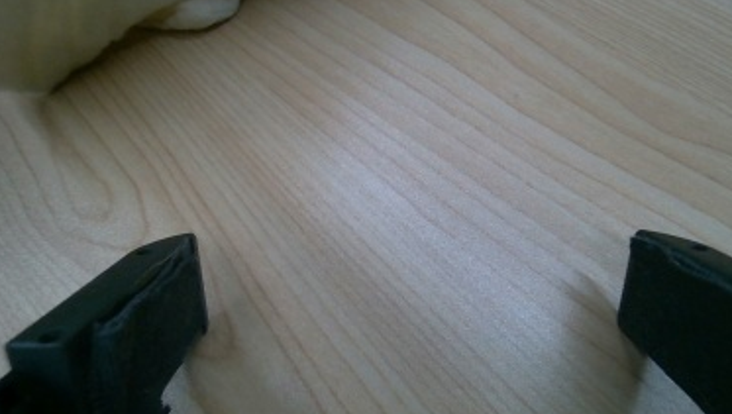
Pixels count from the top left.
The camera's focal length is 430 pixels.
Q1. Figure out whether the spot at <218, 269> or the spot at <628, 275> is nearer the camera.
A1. The spot at <628, 275>.

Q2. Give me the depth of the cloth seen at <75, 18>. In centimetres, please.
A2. Approx. 11.3 centimetres.

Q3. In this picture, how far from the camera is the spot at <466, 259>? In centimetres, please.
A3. Approx. 10.1 centimetres.

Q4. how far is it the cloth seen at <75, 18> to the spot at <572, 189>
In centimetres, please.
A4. Approx. 13.8 centimetres.

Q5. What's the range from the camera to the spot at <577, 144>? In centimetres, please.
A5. Approx. 11.7 centimetres.

